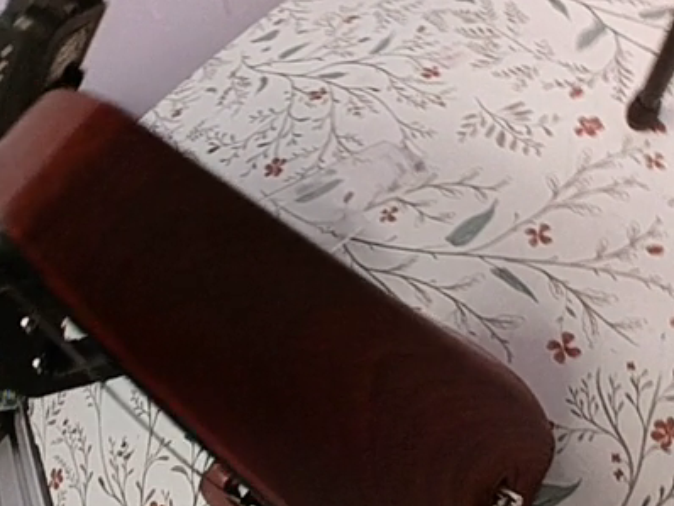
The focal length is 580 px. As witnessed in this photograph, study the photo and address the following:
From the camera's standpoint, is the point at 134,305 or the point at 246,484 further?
the point at 246,484

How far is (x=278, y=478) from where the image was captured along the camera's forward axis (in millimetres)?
106

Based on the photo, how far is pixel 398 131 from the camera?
0.36 metres

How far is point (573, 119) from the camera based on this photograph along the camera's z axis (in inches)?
12.04

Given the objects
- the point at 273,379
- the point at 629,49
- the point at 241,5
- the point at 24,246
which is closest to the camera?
the point at 24,246

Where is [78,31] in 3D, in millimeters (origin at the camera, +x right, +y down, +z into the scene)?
(-74, -67, 150)

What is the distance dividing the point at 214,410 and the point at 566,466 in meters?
0.16

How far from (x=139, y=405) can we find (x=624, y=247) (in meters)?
0.27

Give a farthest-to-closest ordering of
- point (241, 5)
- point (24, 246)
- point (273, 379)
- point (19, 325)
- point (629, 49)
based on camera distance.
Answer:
point (241, 5)
point (629, 49)
point (19, 325)
point (273, 379)
point (24, 246)

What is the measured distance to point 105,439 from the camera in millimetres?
313

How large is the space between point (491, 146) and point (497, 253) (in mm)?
77

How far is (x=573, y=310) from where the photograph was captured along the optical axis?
0.24 metres

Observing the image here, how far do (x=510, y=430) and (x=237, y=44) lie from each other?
1.633 feet

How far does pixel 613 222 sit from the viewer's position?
0.26 metres

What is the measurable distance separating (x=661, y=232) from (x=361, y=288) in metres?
0.20

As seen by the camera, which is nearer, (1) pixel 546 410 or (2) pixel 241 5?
(1) pixel 546 410

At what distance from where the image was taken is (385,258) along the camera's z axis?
0.30 metres

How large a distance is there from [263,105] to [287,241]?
0.38 meters

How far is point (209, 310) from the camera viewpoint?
0.09 meters

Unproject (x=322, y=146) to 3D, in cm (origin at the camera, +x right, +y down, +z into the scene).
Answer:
(-0.9, -7.2, 38.8)

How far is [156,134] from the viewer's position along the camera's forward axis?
0.267 feet

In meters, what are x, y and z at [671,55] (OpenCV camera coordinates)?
(0.143, -0.087, 0.210)

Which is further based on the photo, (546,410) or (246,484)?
(546,410)
